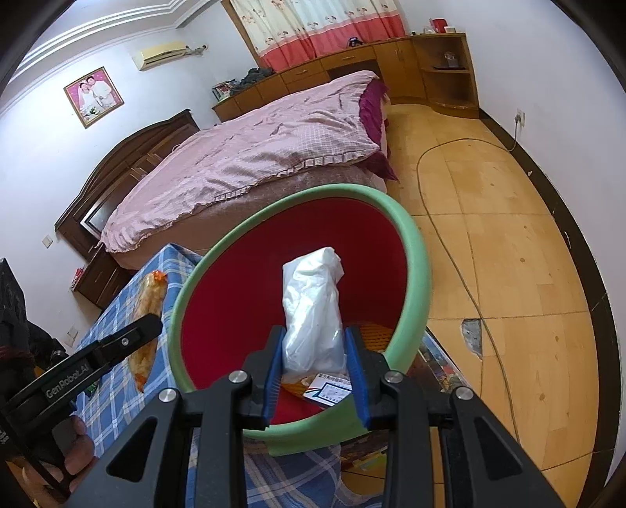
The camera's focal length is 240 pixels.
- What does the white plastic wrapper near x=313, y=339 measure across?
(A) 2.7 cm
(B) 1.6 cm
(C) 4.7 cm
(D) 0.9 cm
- A
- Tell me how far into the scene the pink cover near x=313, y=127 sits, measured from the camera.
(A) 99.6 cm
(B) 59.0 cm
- B
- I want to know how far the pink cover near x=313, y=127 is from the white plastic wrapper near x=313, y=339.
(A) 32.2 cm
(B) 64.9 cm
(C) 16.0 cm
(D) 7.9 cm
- B
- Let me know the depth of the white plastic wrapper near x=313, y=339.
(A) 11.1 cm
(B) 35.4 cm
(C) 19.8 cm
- A
